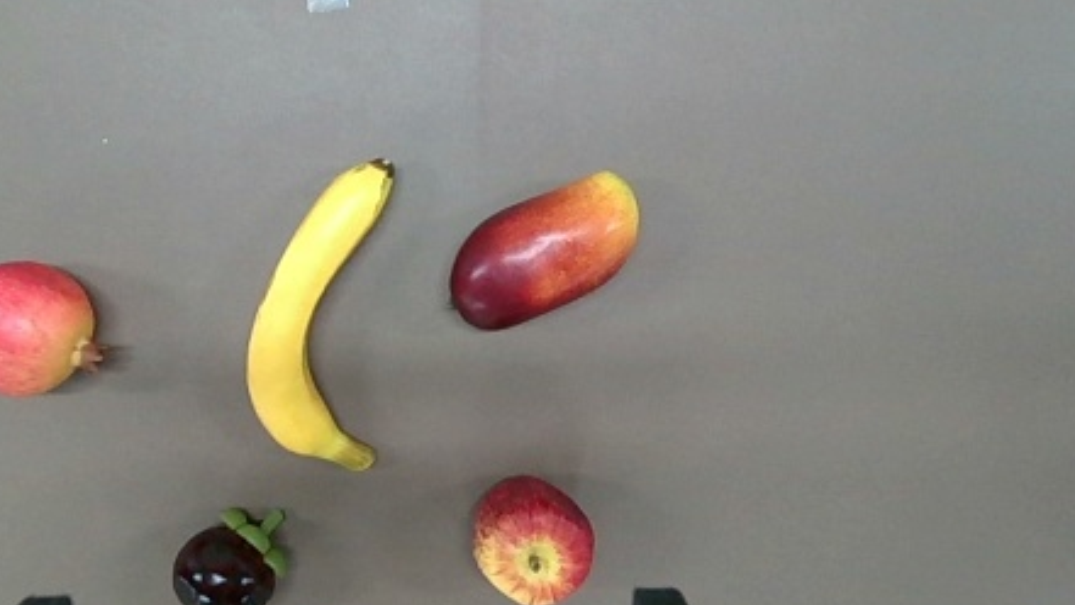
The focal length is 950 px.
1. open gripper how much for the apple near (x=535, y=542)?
My estimate is 76 mm.
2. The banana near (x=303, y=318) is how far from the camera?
552 mm, roughly.
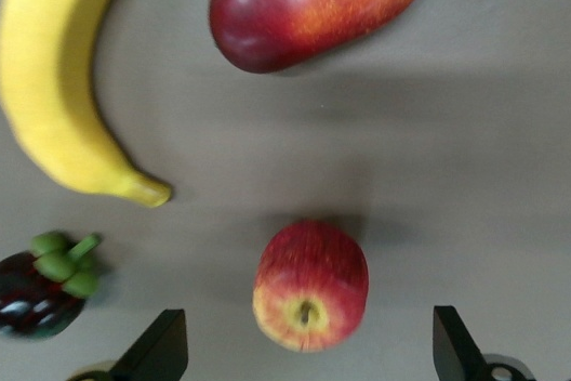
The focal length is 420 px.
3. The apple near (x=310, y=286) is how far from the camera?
232 mm, roughly.
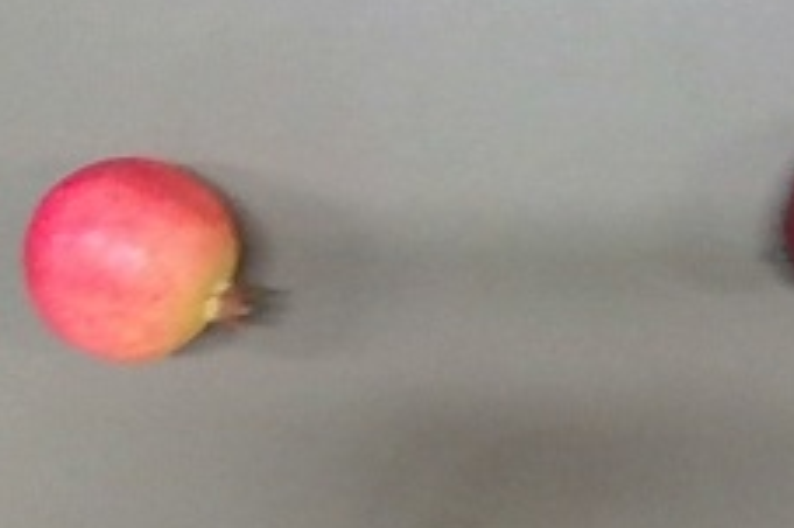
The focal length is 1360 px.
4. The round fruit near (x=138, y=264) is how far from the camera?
493 mm, roughly.
